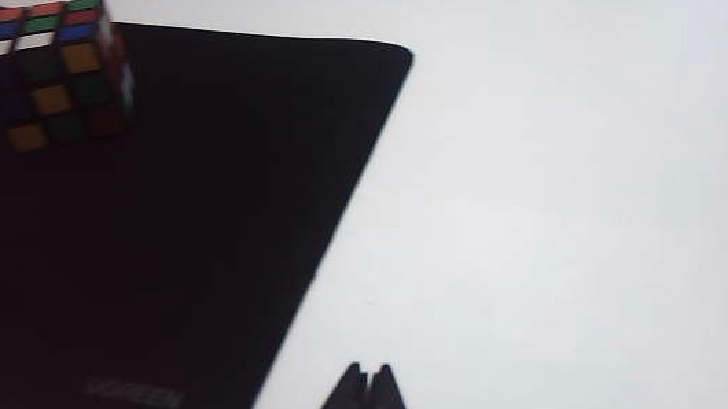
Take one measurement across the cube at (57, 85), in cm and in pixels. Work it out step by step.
True span ≈ 7.7 cm
Opposite edges: (47, 2), (65, 143)
Apparent span = sqrt((65 - 47)^2 + (143 - 2)^2) = 142 px
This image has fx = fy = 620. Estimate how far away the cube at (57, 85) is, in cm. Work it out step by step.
Depth = focal length * true span / apparent span = 620 * 7.7 / 142 = 33.6 cm
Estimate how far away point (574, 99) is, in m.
0.370
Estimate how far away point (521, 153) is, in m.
0.330
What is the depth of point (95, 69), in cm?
31.8
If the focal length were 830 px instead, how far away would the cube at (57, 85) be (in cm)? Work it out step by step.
Depth = focal length * true span / apparent span = 830 * 7.7 / 142 = 45.0 cm
